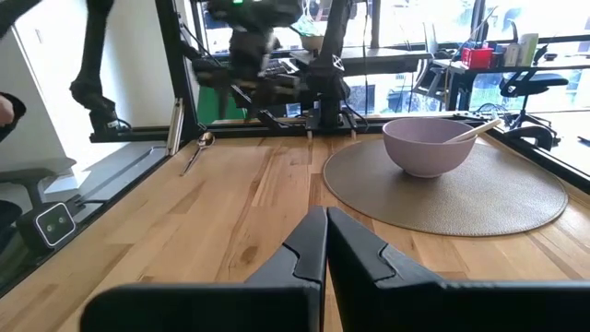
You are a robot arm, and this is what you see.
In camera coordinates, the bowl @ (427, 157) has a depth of 45.5 cm.
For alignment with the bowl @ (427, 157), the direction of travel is right.
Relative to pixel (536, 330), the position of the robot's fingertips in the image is higher.
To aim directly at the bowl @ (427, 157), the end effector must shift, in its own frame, down.
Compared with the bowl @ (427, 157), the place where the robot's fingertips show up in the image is lower.
